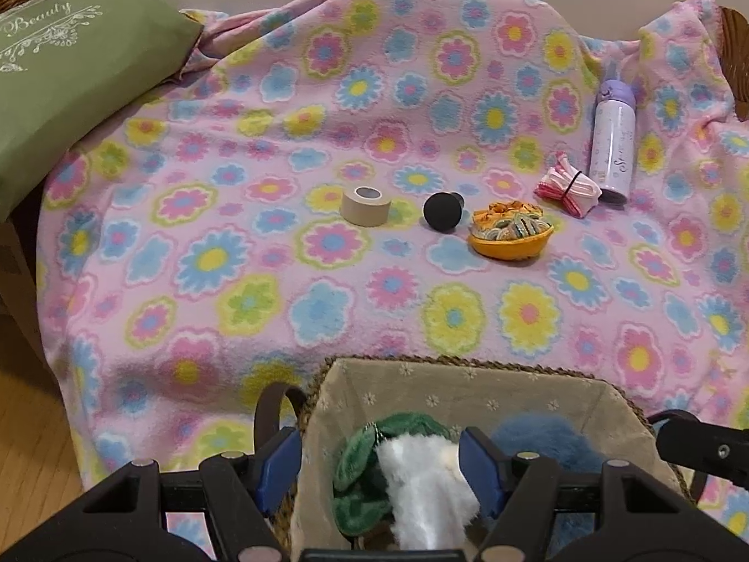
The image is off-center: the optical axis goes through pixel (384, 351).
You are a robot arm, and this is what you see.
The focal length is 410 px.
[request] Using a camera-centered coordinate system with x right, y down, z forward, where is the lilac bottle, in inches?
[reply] (12.2, -9.2, 18.2)
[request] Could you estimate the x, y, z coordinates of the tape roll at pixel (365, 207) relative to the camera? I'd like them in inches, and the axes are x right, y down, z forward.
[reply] (-0.7, -4.9, 14.9)
